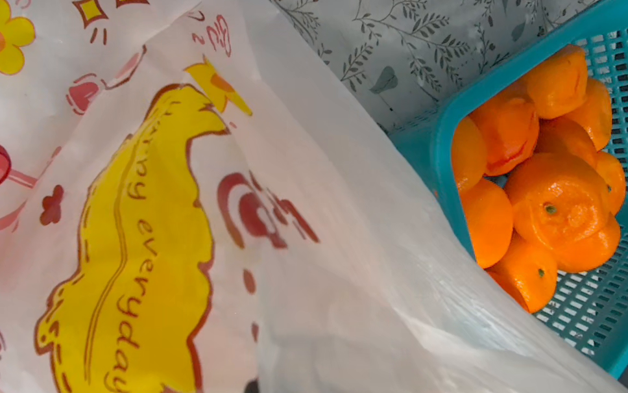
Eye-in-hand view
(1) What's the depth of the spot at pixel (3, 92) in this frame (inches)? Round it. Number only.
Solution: 7
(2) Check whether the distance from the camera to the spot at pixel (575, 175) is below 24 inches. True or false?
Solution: True
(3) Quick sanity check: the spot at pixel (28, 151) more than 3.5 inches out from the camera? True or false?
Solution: True
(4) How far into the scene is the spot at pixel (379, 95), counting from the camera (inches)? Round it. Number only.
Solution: 14
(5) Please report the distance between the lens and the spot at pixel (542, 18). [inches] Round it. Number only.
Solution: 19
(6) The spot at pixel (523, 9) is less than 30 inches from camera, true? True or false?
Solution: True
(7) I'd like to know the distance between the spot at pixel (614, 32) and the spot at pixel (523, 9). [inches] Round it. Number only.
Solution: 3
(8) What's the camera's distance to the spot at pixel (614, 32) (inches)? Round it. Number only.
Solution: 18
